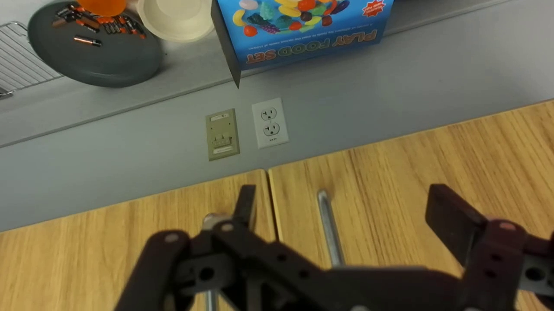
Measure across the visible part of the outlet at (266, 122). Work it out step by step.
Physical span: about 6.6 cm
Edges: (254, 125), (284, 120)
Span in the image = sqrt((284 - 254)^2 + (125 - 120)^2) = 30 px
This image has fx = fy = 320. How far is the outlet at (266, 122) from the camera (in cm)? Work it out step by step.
Depth = focal length * physical span / span in the image = 320 * 6.6 / 30 = 70.4 cm
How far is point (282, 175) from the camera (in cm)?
24.3
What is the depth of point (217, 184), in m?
0.25
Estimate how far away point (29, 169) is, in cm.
79.6
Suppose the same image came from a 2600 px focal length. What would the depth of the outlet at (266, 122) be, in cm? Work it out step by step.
Depth = focal length * physical span / span in the image = 2600 * 6.6 / 30 = 572.0 cm
